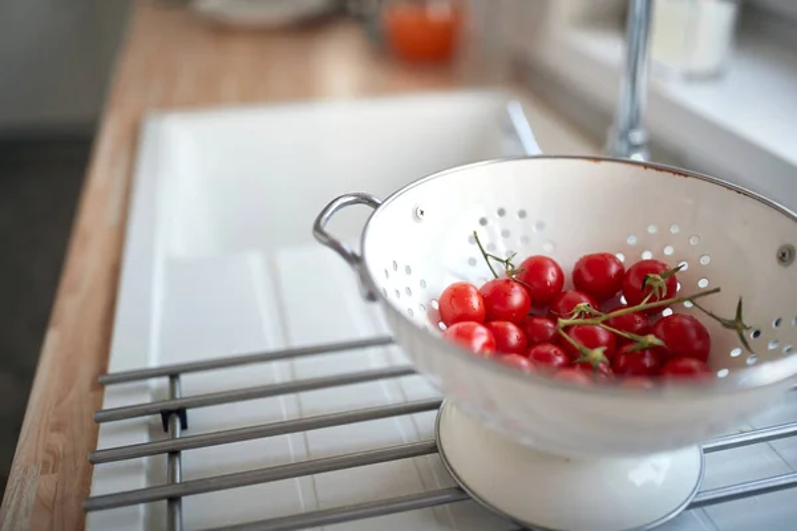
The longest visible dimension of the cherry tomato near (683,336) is 1.1 in.
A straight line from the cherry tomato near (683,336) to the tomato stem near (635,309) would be 1.1 in long.
